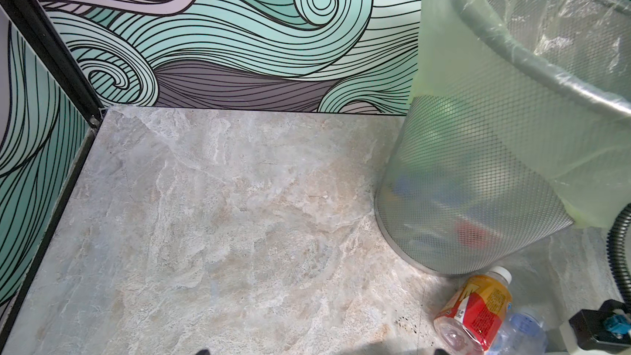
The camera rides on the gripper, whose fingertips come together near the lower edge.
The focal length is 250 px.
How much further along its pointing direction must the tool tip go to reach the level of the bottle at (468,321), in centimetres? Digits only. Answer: 14.9
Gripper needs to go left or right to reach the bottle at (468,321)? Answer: right
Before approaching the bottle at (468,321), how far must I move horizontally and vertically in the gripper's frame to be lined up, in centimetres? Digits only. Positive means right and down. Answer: [17.6, 15.5]
